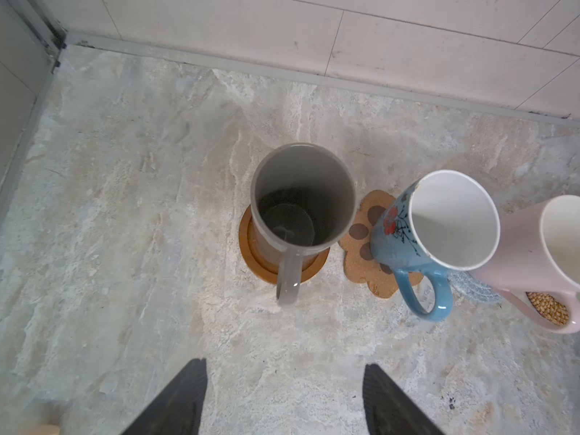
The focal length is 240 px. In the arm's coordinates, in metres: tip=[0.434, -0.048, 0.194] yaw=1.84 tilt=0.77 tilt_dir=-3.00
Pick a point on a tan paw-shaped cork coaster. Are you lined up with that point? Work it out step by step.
Tan paw-shaped cork coaster: at (359, 260)
Where the gripper would land, going straight down: (266, 327)
Gap right in the image ~ 0.111 m
Gap up in the image ~ 0.070 m
Image right, in the arm's axes = (cos(yaw), sin(yaw)) = (cos(1.84), sin(1.84)) = (-0.266, 0.964)
Image up, in the arm's axes = (-sin(yaw), cos(yaw)) = (-0.964, -0.266)
Move = gap right * image right + gap up * image up = 0.111 * (-0.266, 0.964) + 0.070 * (-0.964, -0.266) = (-0.097, 0.088) m
Goal = tip + move = (0.434, -0.048) + (-0.097, 0.088) = (0.337, 0.040) m
Length of the move = sqrt((-0.097)**2 + 0.088**2) = 0.131 m
Lined up (within 0.02 m)? 0.131 >= 0.02, so no
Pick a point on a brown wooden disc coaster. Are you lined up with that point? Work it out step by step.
Brown wooden disc coaster: at (245, 241)
Where the gripper would land, going straight down: (266, 327)
Gap right in the image ~ -0.027 m
Gap up in the image ~ 0.087 m
Image right, in the arm's axes = (cos(yaw), sin(yaw)) = (cos(1.84), sin(1.84)) = (-0.266, 0.964)
Image up, in the arm's axes = (-sin(yaw), cos(yaw)) = (-0.964, -0.266)
Move = gap right * image right + gap up * image up = -0.027 * (-0.266, 0.964) + 0.087 * (-0.964, -0.266) = (-0.077, -0.049) m
Goal = tip + move = (0.434, -0.048) + (-0.077, -0.049) = (0.357, -0.097) m
Length of the move = sqrt((-0.077)**2 + (-0.049)**2) = 0.091 m
Lined up (within 0.02 m)? 0.091 >= 0.02, so no
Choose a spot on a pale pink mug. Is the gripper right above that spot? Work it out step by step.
Pale pink mug: at (523, 241)
Where the gripper would land, going straight down: (266, 327)
Gap right in the image ~ 0.241 m
Gap up in the image ~ 0.077 m
Image right, in the arm's axes = (cos(yaw), sin(yaw)) = (cos(1.84), sin(1.84)) = (-0.266, 0.964)
Image up, in the arm's axes = (-sin(yaw), cos(yaw)) = (-0.964, -0.266)
Move = gap right * image right + gap up * image up = 0.241 * (-0.266, 0.964) + 0.077 * (-0.964, -0.266) = (-0.138, 0.212) m
Goal = tip + move = (0.434, -0.048) + (-0.138, 0.212) = (0.296, 0.164) m
Length of the move = sqrt((-0.138)**2 + 0.212**2) = 0.253 m
Lined up (within 0.02 m)? 0.253 >= 0.02, so no
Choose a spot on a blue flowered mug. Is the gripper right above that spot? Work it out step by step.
Blue flowered mug: at (396, 241)
Where the gripper would land, going straight down: (266, 327)
Gap right in the image ~ 0.115 m
Gap up in the image ~ 0.074 m
Image right, in the arm's axes = (cos(yaw), sin(yaw)) = (cos(1.84), sin(1.84)) = (-0.266, 0.964)
Image up, in the arm's axes = (-sin(yaw), cos(yaw)) = (-0.964, -0.266)
Move = gap right * image right + gap up * image up = 0.115 * (-0.266, 0.964) + 0.074 * (-0.964, -0.266) = (-0.102, 0.091) m
Goal = tip + move = (0.434, -0.048) + (-0.102, 0.091) = (0.332, 0.043) m
Length of the move = sqrt((-0.102)**2 + 0.091**2) = 0.137 m
Lined up (within 0.02 m)? 0.137 >= 0.02, so no
